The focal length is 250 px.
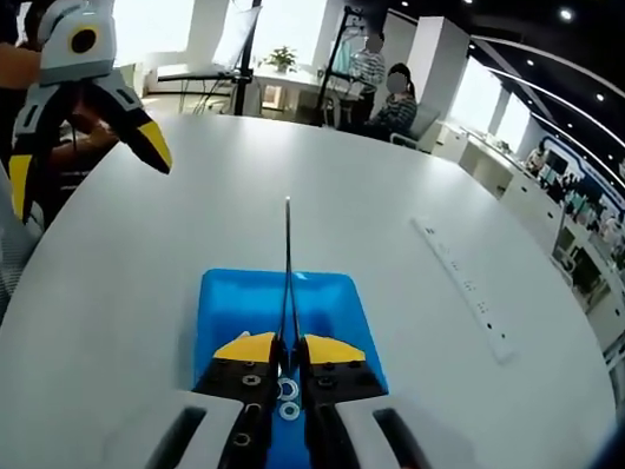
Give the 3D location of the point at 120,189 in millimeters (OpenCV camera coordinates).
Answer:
(-281, -65, 284)

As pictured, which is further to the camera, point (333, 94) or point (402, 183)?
point (333, 94)

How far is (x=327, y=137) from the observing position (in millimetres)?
668

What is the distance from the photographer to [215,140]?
47.2 cm

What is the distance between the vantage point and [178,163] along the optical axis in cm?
37.2

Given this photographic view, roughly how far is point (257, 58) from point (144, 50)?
211.4 centimetres

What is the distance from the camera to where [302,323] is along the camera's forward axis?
21.8 cm

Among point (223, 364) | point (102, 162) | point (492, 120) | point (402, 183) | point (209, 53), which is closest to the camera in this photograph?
point (223, 364)

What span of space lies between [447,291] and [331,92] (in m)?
2.077

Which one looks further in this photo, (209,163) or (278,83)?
(278,83)

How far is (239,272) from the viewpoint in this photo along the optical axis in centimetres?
18.2

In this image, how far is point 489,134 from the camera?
3921mm

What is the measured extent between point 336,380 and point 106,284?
0.764 feet

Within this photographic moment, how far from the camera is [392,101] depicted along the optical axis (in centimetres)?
188.7

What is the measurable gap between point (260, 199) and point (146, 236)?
0.167 meters

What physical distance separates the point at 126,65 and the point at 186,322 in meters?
4.173

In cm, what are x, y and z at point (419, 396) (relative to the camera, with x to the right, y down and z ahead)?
(10.4, 15.3, 18.4)

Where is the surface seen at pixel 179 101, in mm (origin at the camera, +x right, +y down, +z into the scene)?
(-2020, -2051, 3058)

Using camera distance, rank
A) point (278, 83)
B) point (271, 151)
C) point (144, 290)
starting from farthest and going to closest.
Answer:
point (278, 83)
point (271, 151)
point (144, 290)

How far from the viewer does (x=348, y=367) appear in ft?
0.263

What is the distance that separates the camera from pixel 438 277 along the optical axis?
32.3cm

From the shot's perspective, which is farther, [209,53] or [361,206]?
[209,53]

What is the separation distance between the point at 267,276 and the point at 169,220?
16.8cm
